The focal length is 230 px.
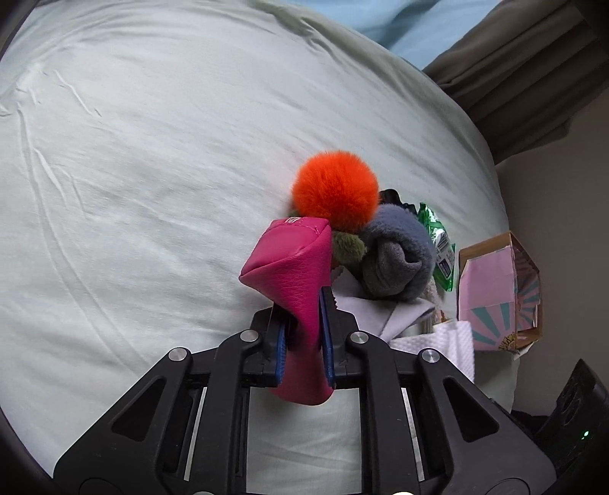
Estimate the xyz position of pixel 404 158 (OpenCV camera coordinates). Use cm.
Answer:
(15.7, -11.7, 33.1)

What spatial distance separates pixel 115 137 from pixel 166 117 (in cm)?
5.5

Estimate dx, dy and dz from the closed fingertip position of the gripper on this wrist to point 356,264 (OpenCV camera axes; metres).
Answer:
(0.044, -0.010, 0.061)

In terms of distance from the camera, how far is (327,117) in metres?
0.28

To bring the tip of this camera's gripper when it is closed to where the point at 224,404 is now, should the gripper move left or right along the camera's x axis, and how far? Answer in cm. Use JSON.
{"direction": "left", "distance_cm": 2.0}

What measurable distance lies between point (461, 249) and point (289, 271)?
0.37m

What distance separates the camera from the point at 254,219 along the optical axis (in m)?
0.19

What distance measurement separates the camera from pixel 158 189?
15.8cm

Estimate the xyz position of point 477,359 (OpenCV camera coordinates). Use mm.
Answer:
(305, 220, 282)

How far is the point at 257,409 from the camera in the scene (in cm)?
13.9

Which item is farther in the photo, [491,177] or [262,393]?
[491,177]

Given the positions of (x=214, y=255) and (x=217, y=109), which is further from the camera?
(x=217, y=109)

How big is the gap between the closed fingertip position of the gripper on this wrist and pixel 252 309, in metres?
0.06

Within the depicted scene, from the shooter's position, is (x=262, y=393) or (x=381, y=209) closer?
(x=262, y=393)

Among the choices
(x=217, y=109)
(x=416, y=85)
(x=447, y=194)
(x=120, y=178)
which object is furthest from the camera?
(x=416, y=85)

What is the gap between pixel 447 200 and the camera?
0.36 meters

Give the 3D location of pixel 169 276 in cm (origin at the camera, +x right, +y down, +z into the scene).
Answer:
(-9.5, 3.0, 14.5)

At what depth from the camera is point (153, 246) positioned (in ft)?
0.48

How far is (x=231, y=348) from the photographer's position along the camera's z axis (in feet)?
0.23

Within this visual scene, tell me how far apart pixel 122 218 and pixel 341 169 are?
17.1cm

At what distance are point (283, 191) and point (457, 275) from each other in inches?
11.89

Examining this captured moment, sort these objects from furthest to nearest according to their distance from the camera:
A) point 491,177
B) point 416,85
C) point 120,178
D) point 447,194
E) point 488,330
point 491,177, point 416,85, point 447,194, point 488,330, point 120,178

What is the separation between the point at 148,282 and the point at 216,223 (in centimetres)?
7.0

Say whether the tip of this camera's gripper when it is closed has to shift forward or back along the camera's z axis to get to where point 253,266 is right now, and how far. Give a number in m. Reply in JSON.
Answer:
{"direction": "back", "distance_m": 0.042}

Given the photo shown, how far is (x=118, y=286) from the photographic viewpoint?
123 mm

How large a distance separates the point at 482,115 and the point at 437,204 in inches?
27.48

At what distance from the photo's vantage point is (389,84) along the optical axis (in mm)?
406
